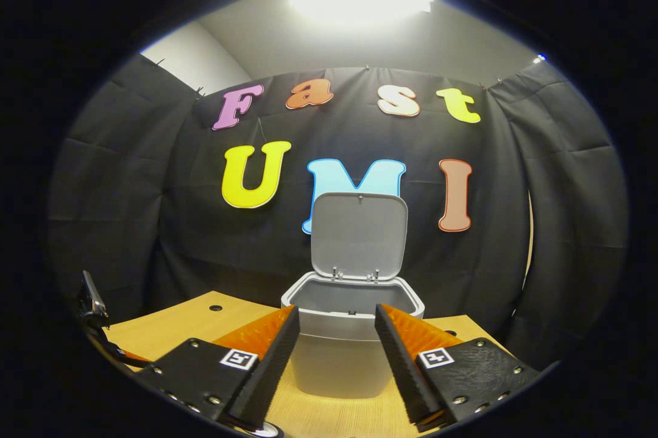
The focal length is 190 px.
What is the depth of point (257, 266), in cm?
67.7
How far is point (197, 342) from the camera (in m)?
0.06
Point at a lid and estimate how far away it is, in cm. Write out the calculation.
Location: (357, 219)
Edges: (311, 234), (405, 238)
Size in the image = sqrt((405 - 311)**2 + (238 - 234)**2) = 94 px
Real size ~ 19.2 cm
Depth = focal length * real size / size in the image = 190 * 19.2 / 94 = 38.8 cm
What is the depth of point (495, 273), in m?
0.59
